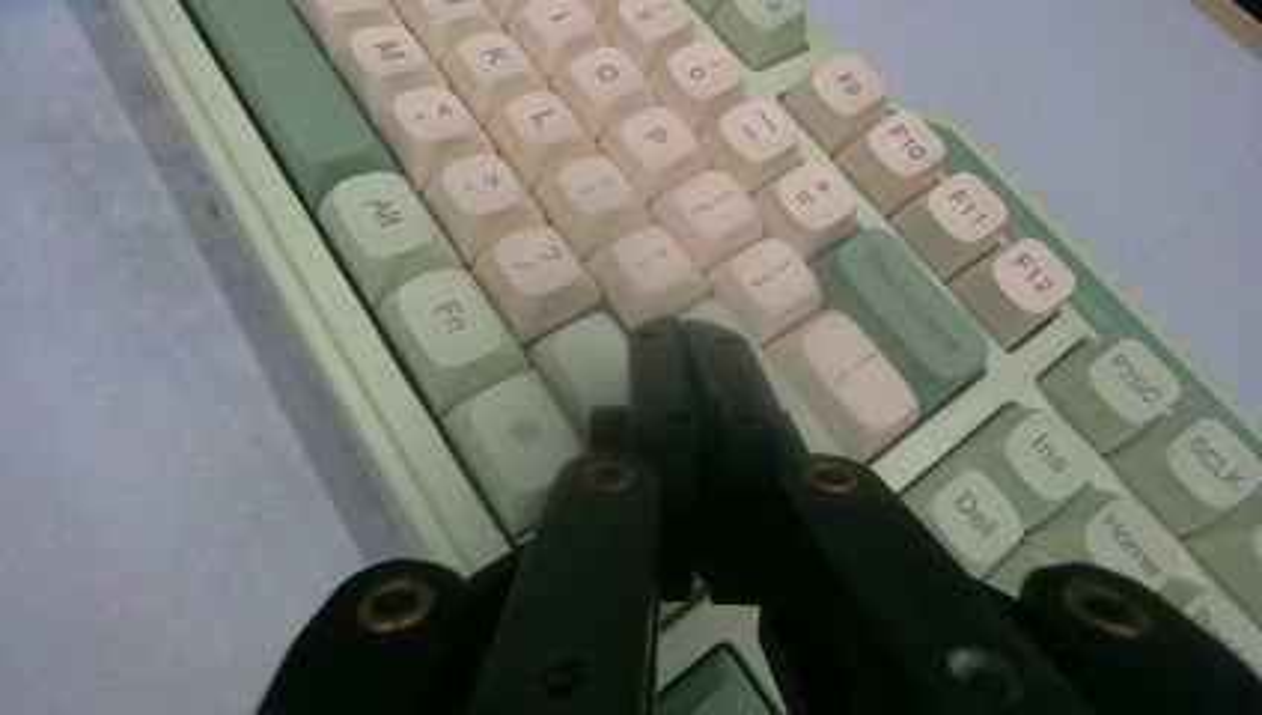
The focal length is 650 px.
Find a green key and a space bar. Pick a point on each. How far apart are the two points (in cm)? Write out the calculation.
Green key: pixel (879, 287), depth: about 12.4 cm
Space bar: pixel (322, 138), depth: about 11.8 cm
Gap in the image plane: about 10.8 cm
Depth gap = 12.4 - 11.8 = 0.6 cm
Total distance = sqrt(gap in the image plane^2 + depth gap^2) = sqrt(10.8^2 + 0.6^2) = 10.8 cm
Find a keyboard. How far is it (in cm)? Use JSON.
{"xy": [519, 177], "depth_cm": 12.8}
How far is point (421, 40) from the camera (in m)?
0.138
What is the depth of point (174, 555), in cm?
10.8
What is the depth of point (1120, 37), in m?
0.263
